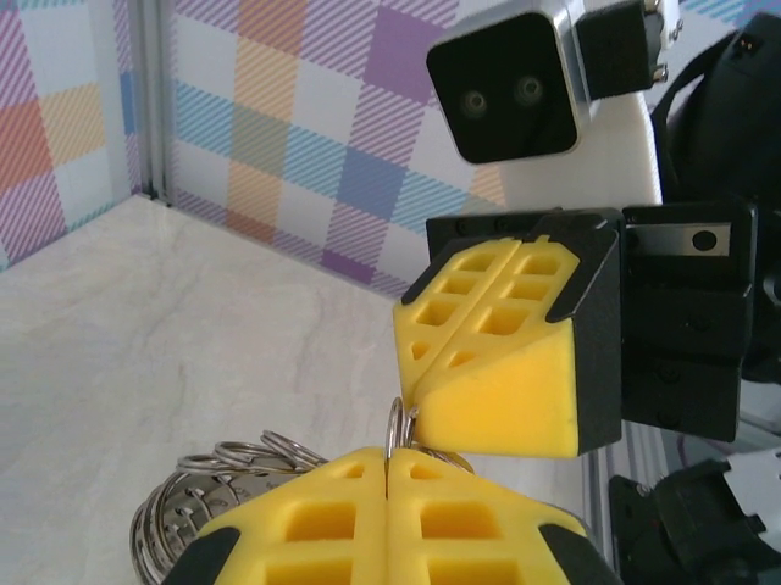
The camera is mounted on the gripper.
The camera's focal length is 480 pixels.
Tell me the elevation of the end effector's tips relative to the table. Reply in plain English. The drop is 13.9 inches.
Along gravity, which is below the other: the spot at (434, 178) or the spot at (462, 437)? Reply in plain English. The spot at (434, 178) is lower.
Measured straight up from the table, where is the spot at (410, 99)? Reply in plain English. Its height is 9.8 inches.
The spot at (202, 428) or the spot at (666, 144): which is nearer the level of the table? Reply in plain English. The spot at (202, 428) is lower.
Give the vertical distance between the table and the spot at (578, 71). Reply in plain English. It's 16.3 inches up.
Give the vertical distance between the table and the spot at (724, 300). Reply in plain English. It's 14.8 inches up.
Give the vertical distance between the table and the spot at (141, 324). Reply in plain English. Its height is 0.0 inches.
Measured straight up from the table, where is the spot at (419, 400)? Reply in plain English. It's 14.1 inches up.
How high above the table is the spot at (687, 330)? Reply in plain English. Its height is 14.4 inches.
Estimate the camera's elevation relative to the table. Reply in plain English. The camera is at 17.2 inches.
